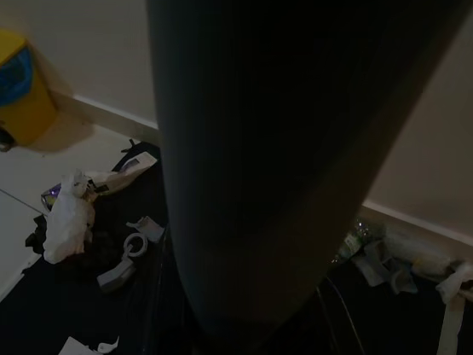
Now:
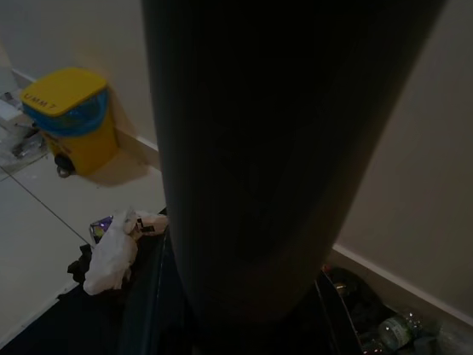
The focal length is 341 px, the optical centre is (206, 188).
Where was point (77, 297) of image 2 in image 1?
[43, 267]
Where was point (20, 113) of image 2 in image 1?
out of view
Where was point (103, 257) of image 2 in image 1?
[57, 224]
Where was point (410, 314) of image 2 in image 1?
[359, 224]
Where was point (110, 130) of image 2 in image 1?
[42, 92]
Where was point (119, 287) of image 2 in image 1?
[82, 250]
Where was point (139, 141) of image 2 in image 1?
[77, 99]
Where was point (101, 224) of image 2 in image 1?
[52, 192]
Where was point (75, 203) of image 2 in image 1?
[22, 176]
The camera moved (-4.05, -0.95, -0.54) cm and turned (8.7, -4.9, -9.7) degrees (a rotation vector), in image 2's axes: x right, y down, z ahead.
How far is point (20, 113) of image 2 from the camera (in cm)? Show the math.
In image 1: out of view, so can't triangulate
Estimated depth ~ 98.5 cm
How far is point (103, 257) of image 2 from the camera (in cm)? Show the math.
In image 1: (57, 224)
Lens distortion: small
Without the rotation = (57, 224) rotated by (-8.7, 4.9, 9.7) degrees = (79, 252)
Parallax in x = 79 - 103 = -24 px
Pixels from centre = 79 - 206 = -127 px
Depth = (focal length * move right - pixels from centre * move ahead) / parallax = (341 * (-4.05) - (-127) * (-0.54)) / (-24) = (-1381.05 - 68.58) / (-24) = -1449.63 / (-24) = 60.4 cm
